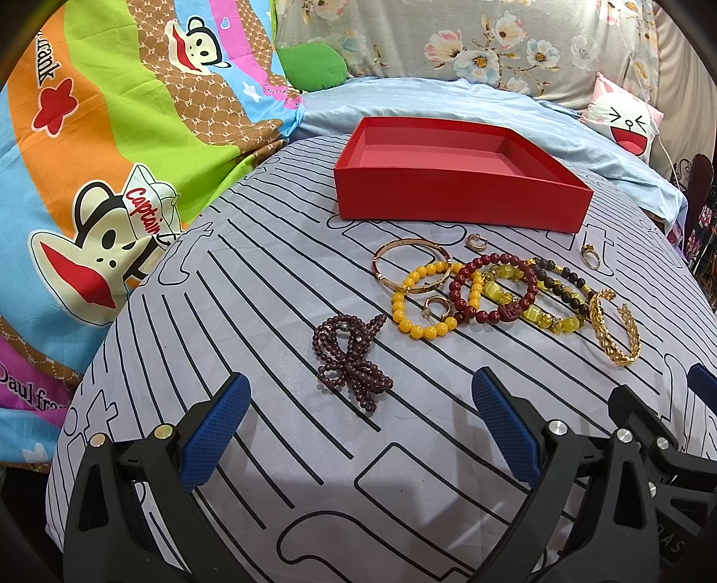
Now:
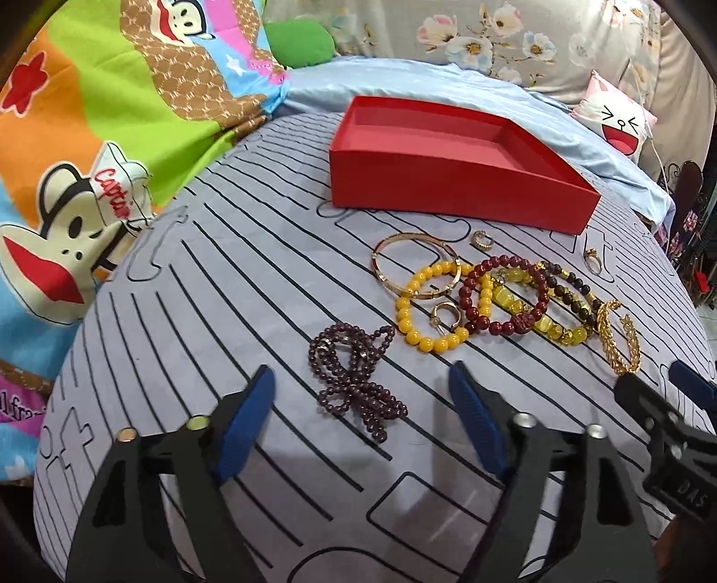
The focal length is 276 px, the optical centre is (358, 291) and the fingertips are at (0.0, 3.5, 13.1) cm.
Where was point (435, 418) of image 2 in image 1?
[422, 395]
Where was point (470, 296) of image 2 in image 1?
[459, 289]
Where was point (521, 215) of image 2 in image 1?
[517, 217]
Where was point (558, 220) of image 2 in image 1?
[553, 220]
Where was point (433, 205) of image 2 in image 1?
[432, 213]
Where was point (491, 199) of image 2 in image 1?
[488, 205]
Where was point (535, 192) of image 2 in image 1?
[530, 194]
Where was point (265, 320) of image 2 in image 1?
[278, 314]
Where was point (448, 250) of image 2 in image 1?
[442, 252]
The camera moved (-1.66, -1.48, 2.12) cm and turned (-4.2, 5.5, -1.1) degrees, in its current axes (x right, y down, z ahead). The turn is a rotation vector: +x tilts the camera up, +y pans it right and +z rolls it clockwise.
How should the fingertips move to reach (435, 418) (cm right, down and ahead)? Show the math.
Match in image 1: (422, 395)
Lens distortion: too large to triangulate
Depth ≈ 11.3 cm
Right of the camera ≈ 3.5 cm
Down from the camera ≈ 5.8 cm
From the fingertips = (right, down, depth) - fingertips = (3.5, 5.8, 11.3) - (0.0, 3.5, 13.1) = (3.5, 2.3, -1.8) cm
Between the fingers? maybe
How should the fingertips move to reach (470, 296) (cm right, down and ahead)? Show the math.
Match in image 1: (459, 289)
Lens distortion: small
Corrected for the turn = (459, 289) rotated by (4.2, -5.5, 1.1) degrees = (430, 271)
Parallax in x = 430 - 470 = -40 px
Pixels from centre = 430 - 358 = 72 px
Depth = (focal length × move right - pixels from centre × move ahead) / parallax = (276 × (-1.66) - 72 × 2.12) / (-40) = (-458.16 - 152.64) / (-40) = -610.8 / (-40) = 15.3 cm
Right of the camera ≈ 6.6 cm
Down from the camera ≈ 0.3 cm
From the fingertips = (right, down, depth) - fingertips = (6.6, 0.3, 15.3) - (0.0, 3.5, 13.1) = (6.6, -3.2, 2.2) cm
Between the fingers? no
